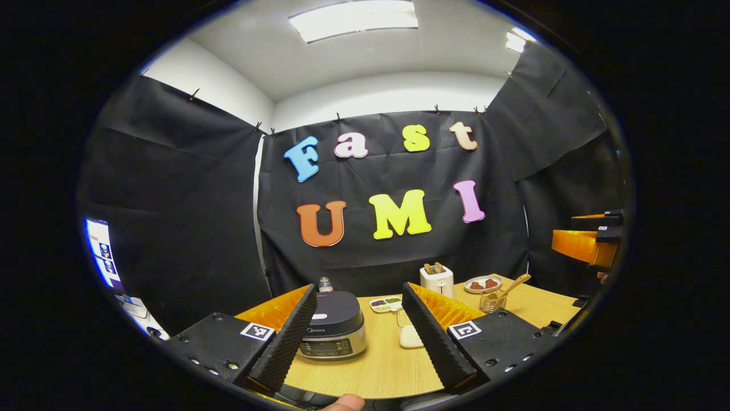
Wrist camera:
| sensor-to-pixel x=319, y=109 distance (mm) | 1783 |
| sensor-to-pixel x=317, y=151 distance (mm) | 1203 |
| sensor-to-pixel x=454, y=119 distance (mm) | 1173 |
